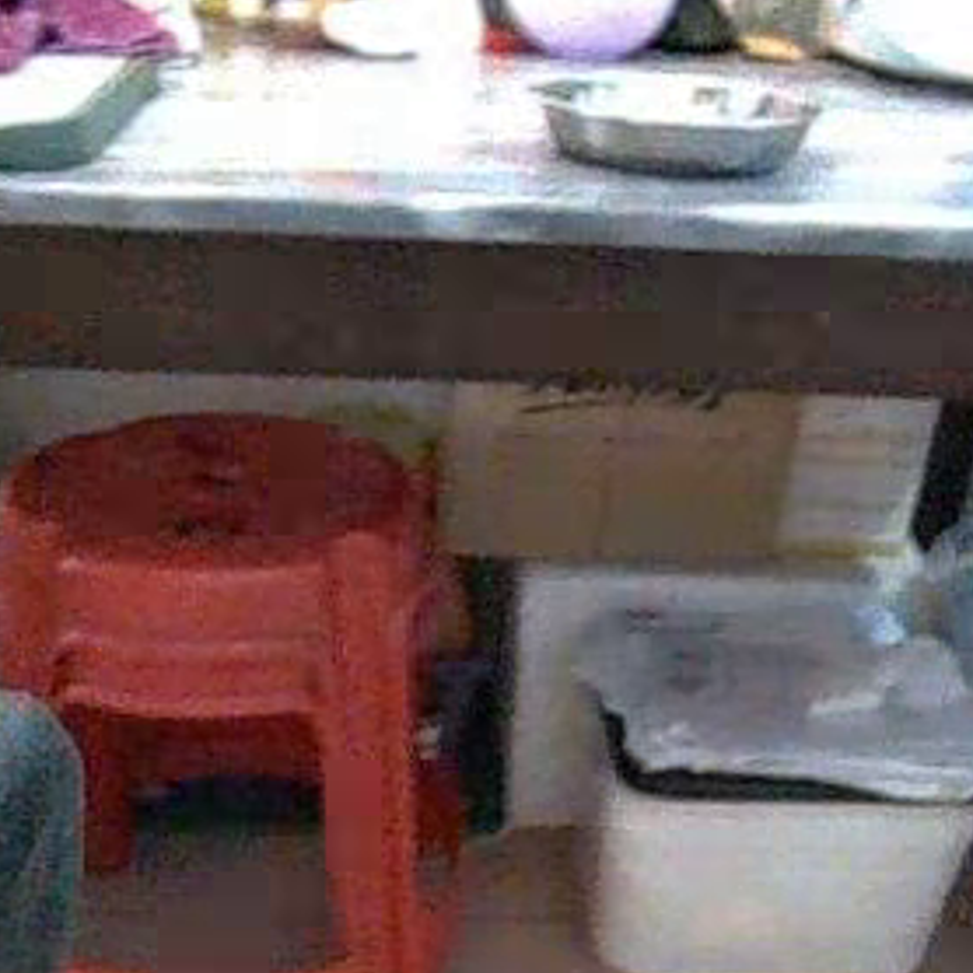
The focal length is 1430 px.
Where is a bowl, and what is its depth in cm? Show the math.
Pixel: (582, 5)
Opposite edges: (506, 2), (670, 13)
Apparent span = sqrt((670 - 506)^2 + (13 - 2)^2) = 164 px
True span ≈ 12.3 cm
Distance = focal length * true span / apparent span = 1430 * 12.3 / 164 = 107.2 cm
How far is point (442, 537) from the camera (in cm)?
125.5
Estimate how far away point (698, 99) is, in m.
0.785
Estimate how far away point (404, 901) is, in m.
1.010
